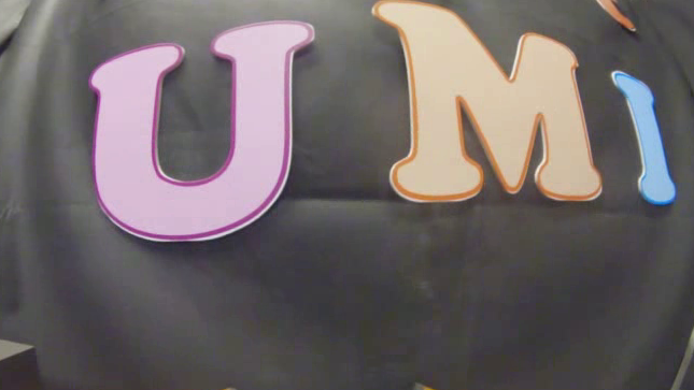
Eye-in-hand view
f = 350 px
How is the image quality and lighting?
Slightly soft, with dim, uneven lighting
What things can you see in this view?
I can see a purple letter U, an orange-edged tan letter M, a small blue cutout, part of another orange-edged cutout, and a dark cloth-like backdrop.
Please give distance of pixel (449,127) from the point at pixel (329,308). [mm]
Looks like 259 mm.
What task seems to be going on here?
Possibly arranging or viewing letter cutouts
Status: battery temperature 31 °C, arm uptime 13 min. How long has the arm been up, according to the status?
The arm has been up for 13 minutes.
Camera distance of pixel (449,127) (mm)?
374 mm.
